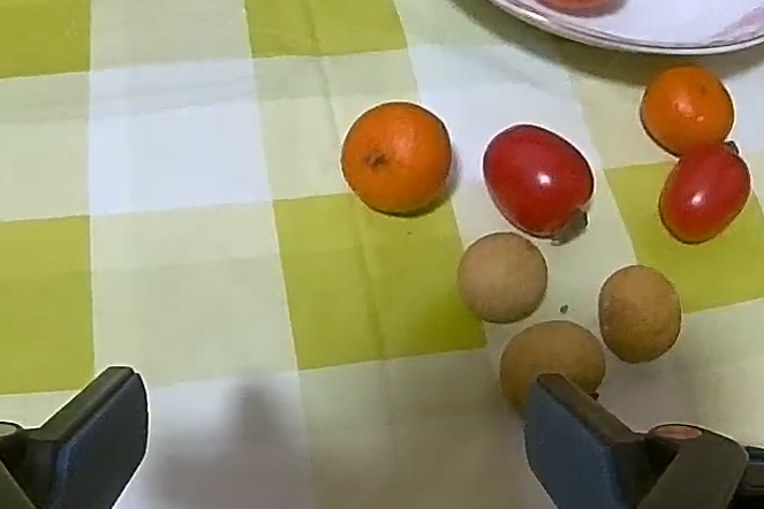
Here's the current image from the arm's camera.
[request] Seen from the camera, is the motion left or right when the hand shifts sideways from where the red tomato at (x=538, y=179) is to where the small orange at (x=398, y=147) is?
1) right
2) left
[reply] 2) left
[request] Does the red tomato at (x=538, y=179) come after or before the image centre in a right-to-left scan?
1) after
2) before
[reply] 2) before
